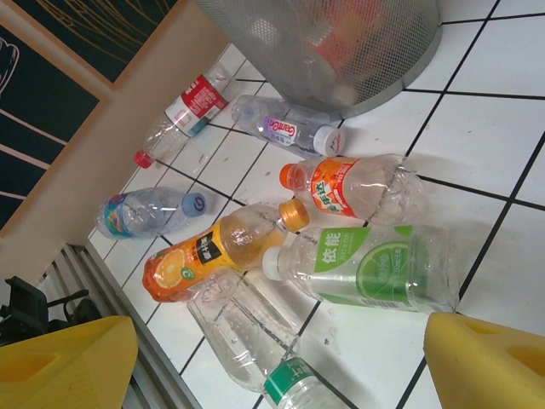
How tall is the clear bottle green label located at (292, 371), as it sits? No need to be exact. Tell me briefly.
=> I'd say 5 centimeters.
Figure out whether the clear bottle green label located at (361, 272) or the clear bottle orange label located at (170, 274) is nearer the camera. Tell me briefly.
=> The clear bottle green label is nearer the lens.
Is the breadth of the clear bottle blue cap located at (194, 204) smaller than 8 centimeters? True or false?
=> True.
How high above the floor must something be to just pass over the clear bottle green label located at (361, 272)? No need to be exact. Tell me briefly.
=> Its top is 6 centimeters up.
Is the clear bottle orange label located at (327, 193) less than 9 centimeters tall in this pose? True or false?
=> True.
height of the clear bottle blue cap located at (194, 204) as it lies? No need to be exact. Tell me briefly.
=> It stands 5 centimeters high.
